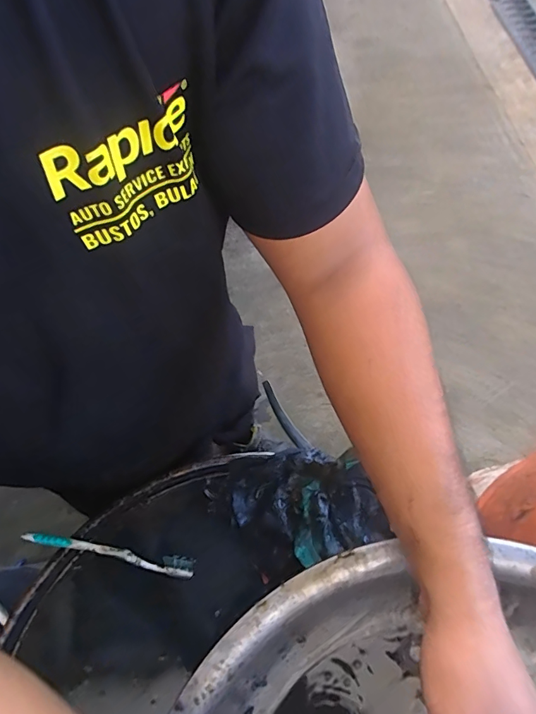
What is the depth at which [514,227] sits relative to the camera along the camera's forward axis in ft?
5.436

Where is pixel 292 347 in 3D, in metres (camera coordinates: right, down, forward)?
(0.083, -0.031, 1.484)

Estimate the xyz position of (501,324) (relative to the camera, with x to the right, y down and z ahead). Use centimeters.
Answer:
(82.5, -11.5, 153.9)

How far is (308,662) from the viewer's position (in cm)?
43.6

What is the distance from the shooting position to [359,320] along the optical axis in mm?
298

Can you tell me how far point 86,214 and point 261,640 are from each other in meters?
0.334

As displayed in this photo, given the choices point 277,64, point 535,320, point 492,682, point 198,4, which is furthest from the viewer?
point 535,320

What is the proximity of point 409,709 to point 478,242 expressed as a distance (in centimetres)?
157.6

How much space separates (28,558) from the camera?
1.237 metres

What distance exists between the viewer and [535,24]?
6.951ft

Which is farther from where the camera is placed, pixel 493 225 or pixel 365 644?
pixel 493 225

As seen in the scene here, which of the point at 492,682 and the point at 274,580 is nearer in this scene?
the point at 492,682

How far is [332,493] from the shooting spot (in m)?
0.475

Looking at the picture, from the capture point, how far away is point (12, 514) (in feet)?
4.236

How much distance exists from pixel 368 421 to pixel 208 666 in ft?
0.760

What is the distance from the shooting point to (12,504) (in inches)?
51.78

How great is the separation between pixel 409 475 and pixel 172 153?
23.6cm

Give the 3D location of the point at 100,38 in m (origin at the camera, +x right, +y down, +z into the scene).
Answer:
(-0.065, -0.124, 0.170)

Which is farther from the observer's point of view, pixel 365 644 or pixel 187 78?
pixel 365 644

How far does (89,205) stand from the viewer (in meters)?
0.208

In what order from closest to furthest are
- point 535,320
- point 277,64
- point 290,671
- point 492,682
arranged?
point 277,64, point 492,682, point 290,671, point 535,320

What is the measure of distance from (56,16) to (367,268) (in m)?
0.208

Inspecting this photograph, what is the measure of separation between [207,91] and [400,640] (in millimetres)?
507
